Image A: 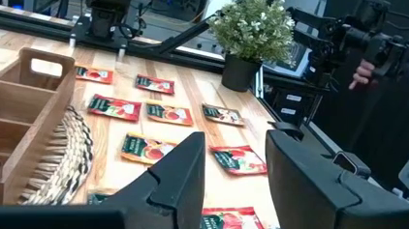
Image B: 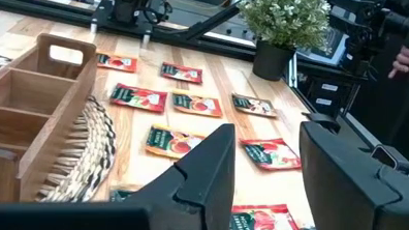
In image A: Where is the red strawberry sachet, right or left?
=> left
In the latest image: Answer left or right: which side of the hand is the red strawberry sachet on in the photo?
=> left
